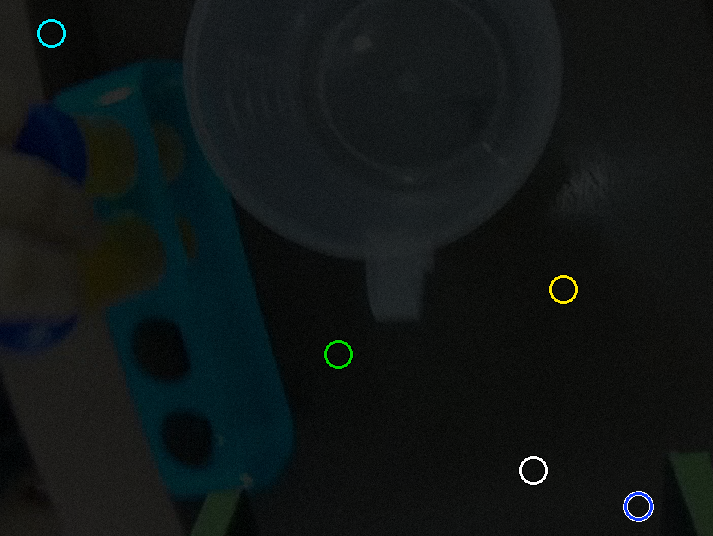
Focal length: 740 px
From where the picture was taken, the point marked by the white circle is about 317 millimetres away.
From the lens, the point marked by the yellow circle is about 295 millimetres away.
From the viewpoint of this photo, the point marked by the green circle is 318 millimetres away.
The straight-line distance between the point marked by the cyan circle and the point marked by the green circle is 186 millimetres.
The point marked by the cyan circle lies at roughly 284 millimetres from the camera.
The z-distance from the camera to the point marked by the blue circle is 313 millimetres.
